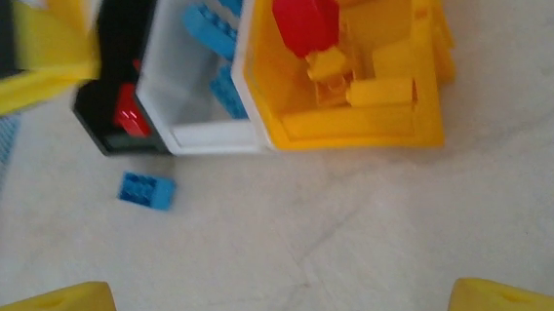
### Give your best guess for how wide the blue brick at pixel (x=145, y=190) is.
About 2.9cm

### Tell me how far it is between the blue brick at pixel (x=145, y=190) and the red lego at pixel (x=305, y=13).
About 24.4cm

